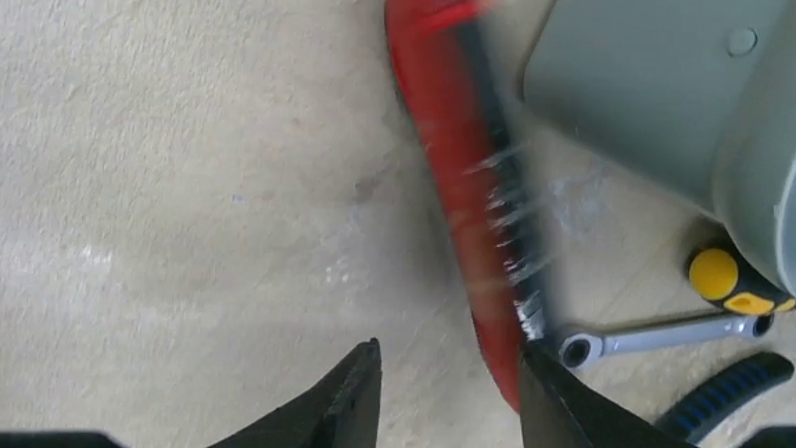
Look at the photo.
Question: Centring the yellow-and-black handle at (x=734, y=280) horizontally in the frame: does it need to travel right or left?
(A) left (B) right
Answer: (A) left

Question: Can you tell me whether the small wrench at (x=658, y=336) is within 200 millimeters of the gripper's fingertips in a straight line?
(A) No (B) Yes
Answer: (B) Yes

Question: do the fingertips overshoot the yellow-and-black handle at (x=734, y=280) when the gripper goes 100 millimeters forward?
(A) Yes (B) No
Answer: (A) Yes

